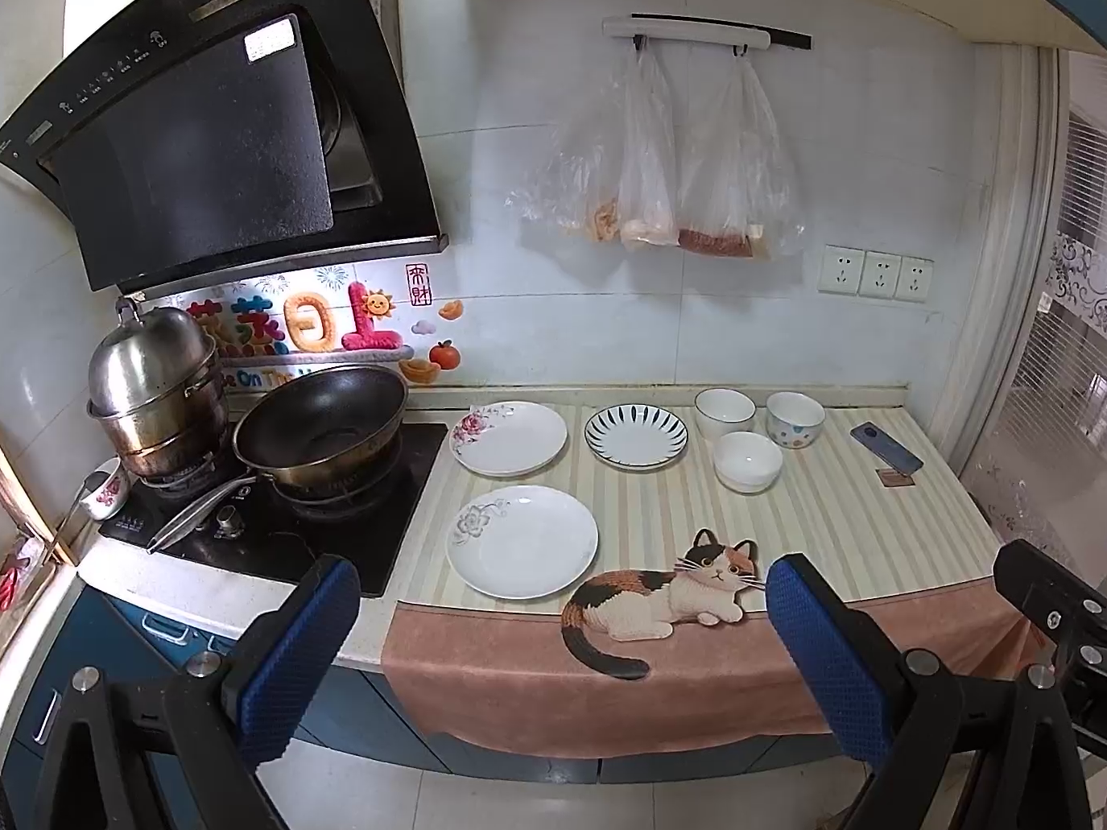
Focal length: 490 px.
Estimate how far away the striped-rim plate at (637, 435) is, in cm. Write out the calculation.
Physical size ≈ 18.1 cm
Edges: (584, 438), (688, 438)
Apparent size = 688 - 584 = 104 px
Depth = focal length * physical size / apparent size = 490 * 18.1 / 104 = 85.3 cm
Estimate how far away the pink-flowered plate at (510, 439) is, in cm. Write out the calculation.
Physical size ≈ 20.5 cm
Edges: (450, 439), (567, 439)
Apparent size = 567 - 450 = 117 px
Depth = focal length * physical size / apparent size = 490 * 20.5 / 117 = 85.9 cm
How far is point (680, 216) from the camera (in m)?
0.659
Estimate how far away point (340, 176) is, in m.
0.636
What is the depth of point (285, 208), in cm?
53.3
